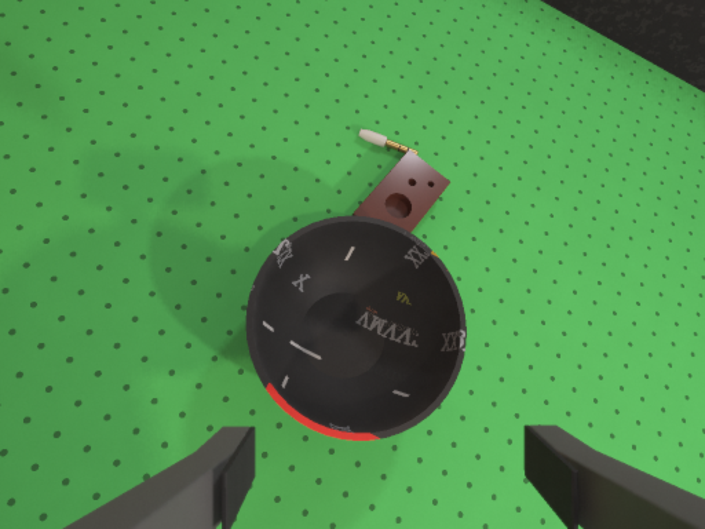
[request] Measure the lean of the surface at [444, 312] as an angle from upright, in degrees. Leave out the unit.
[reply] 11
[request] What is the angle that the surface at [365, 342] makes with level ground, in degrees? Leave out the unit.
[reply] 0
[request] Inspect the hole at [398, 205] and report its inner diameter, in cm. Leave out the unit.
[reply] 2
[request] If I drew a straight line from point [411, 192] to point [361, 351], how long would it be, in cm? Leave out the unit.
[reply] 13
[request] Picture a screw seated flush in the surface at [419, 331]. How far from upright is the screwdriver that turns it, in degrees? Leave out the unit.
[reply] 51
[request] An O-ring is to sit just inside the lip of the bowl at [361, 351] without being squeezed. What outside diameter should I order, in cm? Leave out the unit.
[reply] 13
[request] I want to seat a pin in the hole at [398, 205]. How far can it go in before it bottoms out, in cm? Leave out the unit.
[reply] 1
